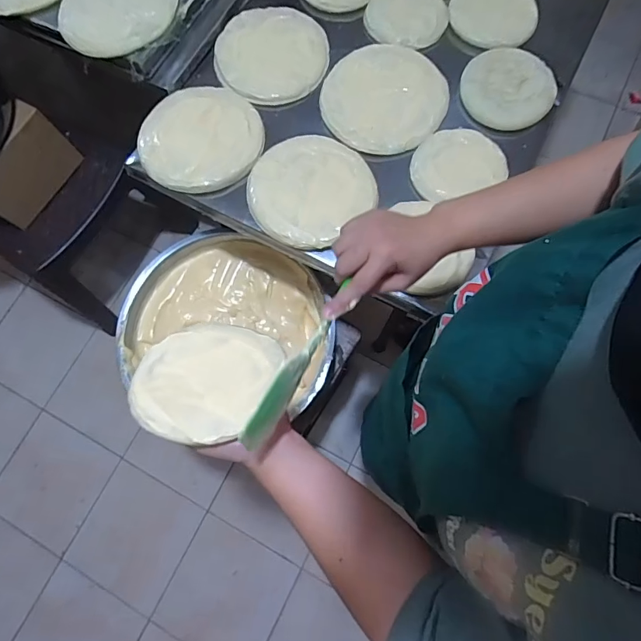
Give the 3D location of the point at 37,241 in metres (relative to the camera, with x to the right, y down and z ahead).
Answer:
(-0.666, -0.186, 1.012)

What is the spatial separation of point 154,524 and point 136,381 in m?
1.028

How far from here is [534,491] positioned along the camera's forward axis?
24.5 cm

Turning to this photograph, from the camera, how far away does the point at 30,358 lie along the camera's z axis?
4.537ft

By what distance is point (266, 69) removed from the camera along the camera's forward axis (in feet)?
2.466

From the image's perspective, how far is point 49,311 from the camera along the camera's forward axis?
141.5 cm

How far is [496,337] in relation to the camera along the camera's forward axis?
304 mm

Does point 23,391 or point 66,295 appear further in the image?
point 23,391

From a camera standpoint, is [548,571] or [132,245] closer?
[548,571]

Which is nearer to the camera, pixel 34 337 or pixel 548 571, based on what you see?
pixel 548 571

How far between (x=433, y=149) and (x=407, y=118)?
7.2 cm

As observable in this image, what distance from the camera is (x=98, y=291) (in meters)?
1.407

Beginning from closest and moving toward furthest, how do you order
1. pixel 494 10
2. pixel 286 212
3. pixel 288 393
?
pixel 288 393 → pixel 286 212 → pixel 494 10

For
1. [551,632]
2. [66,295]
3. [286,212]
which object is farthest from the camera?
[66,295]

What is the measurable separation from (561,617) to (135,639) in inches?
52.33

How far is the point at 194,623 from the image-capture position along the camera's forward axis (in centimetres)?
120.4

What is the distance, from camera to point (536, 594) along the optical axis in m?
0.218

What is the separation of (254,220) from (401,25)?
443 millimetres

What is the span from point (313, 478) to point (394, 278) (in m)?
0.195

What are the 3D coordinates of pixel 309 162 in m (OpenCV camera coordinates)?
(-0.019, -0.255, 0.698)

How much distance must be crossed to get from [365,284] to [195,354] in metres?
0.194

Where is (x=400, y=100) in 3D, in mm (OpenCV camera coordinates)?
(132, -368, 724)

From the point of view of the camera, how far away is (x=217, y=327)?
0.484 m
